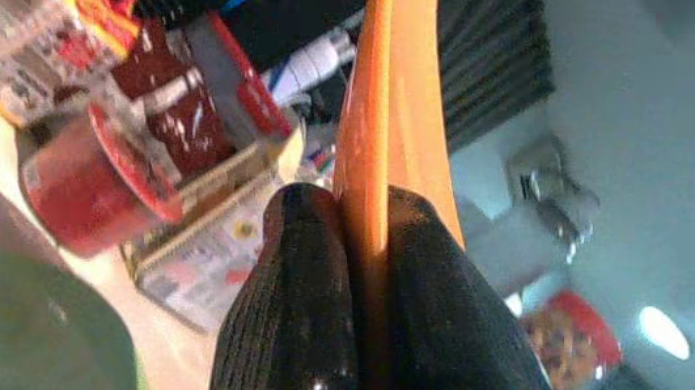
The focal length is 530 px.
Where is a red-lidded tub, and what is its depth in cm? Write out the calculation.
Location: (94, 189)
Endpoints: (53, 140), (134, 235)
Span in pixels = sqrt((134 - 53)^2 + (235 - 140)^2) = 125 px
Actual span ≈ 10.2 cm
Distance from the camera = focal length * actual span / span in pixels = 530 * 10.2 / 125 = 43.2 cm
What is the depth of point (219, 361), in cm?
6.5
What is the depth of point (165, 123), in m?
0.53
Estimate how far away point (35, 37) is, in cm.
43.6
